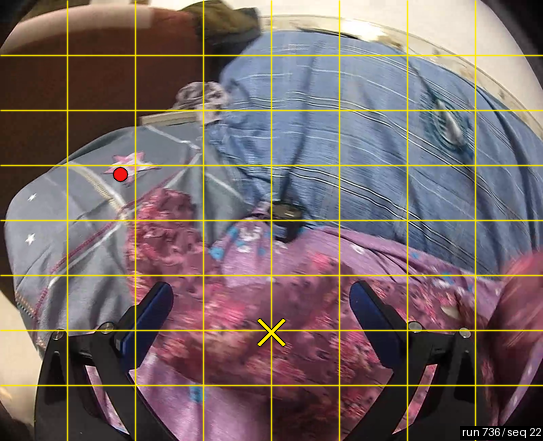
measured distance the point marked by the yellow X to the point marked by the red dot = 302 mm
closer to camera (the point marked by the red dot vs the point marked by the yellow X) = The point marked by the yellow X
